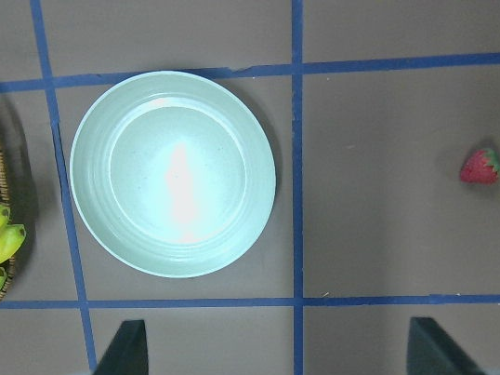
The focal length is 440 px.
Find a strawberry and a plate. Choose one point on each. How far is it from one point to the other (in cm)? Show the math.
Strawberry: pixel (482, 167), depth ≈ 39.2 cm
Plate: pixel (173, 167), depth ≈ 42.8 cm
Offset in the image plane ≈ 28.5 cm
Depth offset = 42.8 - 39.2 = 3.6 cm
Total distance = √(offset in the image plane² + depth offset²) = √(28.5² + 3.6²) = 28.7 cm
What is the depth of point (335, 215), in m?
0.437
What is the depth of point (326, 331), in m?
0.475
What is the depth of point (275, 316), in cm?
47.3
